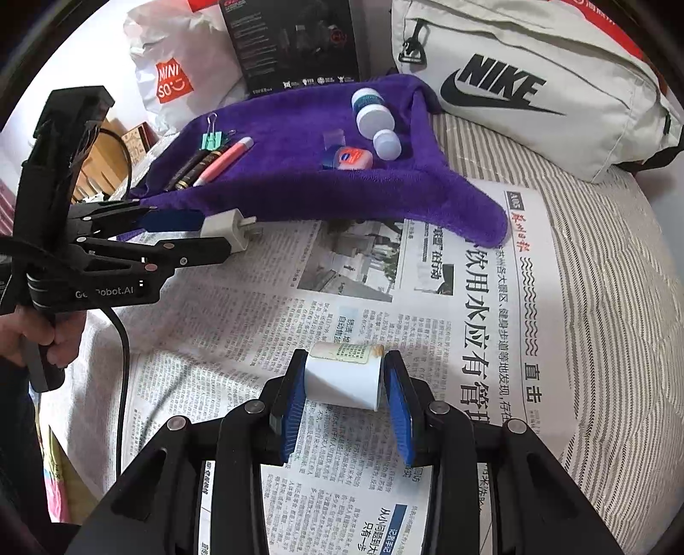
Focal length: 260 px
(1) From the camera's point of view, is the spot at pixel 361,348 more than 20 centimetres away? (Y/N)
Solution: N
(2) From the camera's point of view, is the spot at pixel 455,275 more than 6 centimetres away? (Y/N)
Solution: Y
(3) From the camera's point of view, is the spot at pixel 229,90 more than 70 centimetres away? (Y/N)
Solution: N
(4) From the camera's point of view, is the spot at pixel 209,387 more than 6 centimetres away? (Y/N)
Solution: Y
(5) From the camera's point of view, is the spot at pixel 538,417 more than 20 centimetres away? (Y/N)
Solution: N
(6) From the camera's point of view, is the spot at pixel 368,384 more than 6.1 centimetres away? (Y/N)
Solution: Y
